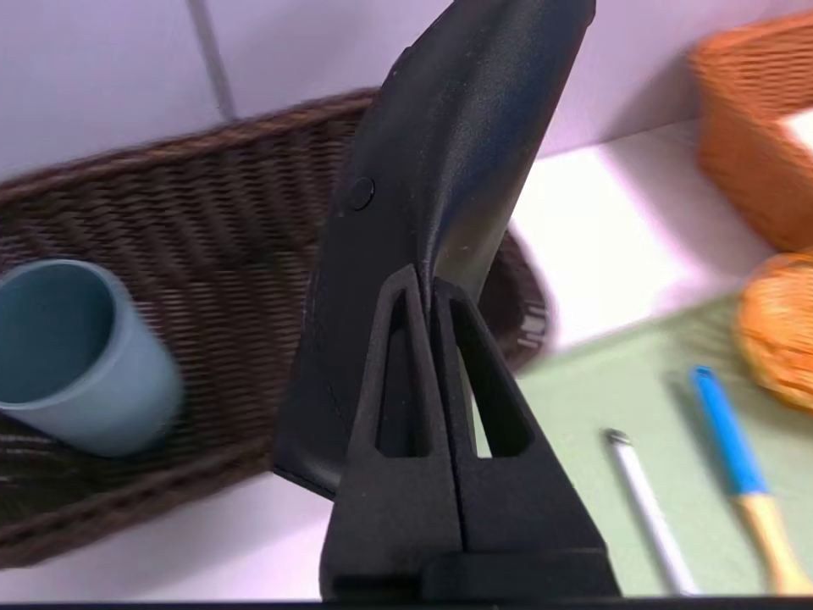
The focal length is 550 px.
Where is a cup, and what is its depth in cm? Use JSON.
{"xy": [60, 357], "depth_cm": 28.5}
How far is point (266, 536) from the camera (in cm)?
30.7
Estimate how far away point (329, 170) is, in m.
0.356
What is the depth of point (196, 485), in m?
0.226
